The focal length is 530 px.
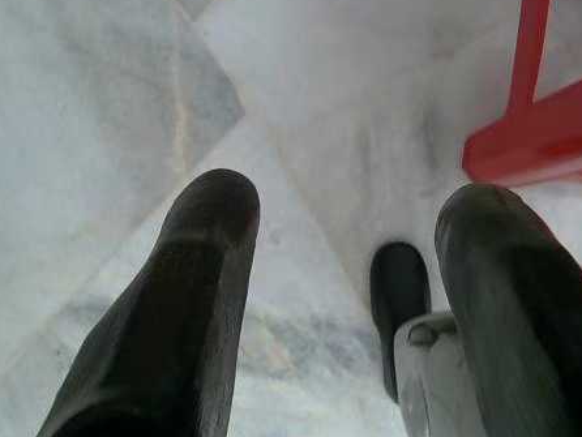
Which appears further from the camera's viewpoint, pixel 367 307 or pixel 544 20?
pixel 367 307

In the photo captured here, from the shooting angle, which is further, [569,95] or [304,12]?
[304,12]

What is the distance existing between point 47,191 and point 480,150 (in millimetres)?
544

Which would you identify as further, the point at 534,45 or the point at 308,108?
the point at 308,108

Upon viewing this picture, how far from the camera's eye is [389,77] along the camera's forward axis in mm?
668

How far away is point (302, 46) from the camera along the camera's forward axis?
26.43 inches

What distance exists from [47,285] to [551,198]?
0.655 m

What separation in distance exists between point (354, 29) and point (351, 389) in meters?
0.458

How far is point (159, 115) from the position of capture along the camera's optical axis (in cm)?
68.2

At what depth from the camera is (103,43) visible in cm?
68.3

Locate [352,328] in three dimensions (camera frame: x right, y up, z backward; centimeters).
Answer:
(7.8, -13.7, -67.8)

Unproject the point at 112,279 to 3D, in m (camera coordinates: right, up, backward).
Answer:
(-0.227, -0.077, -0.694)

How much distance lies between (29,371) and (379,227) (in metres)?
0.484

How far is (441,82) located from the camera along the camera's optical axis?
2.182ft

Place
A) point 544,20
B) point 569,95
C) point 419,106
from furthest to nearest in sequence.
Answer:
point 419,106 → point 544,20 → point 569,95

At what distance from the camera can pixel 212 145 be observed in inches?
26.76

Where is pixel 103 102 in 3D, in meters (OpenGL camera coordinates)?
(-0.241, 0.150, -0.686)

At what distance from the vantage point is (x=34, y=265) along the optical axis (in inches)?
27.53

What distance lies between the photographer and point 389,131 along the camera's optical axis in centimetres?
66.9

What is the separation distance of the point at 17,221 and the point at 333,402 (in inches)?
18.33

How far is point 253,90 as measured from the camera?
67.5 centimetres

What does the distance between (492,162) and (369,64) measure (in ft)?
0.658

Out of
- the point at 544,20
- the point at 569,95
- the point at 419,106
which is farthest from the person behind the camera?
the point at 419,106
